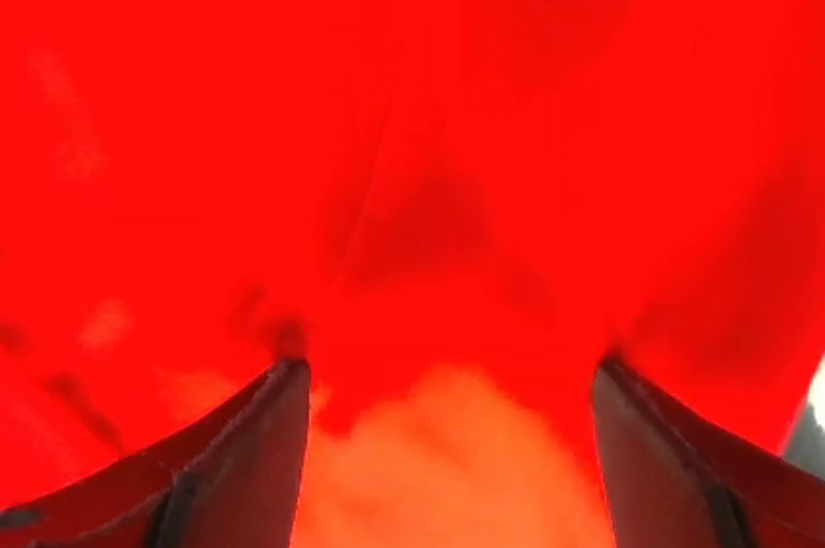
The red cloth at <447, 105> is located 0.06 m from the end effector's fingertips.
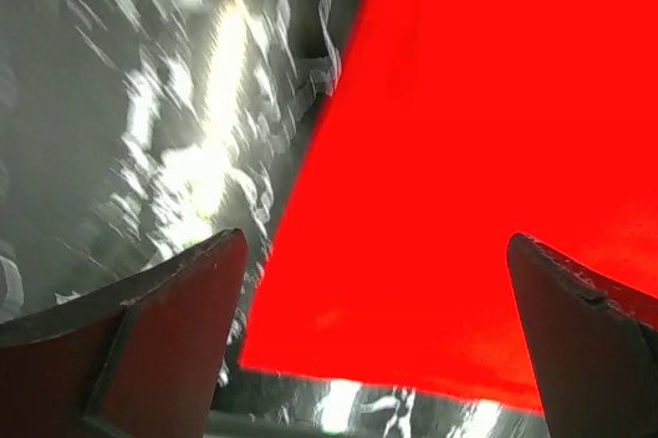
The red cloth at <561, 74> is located 0.13 m from the end effector's fingertips.
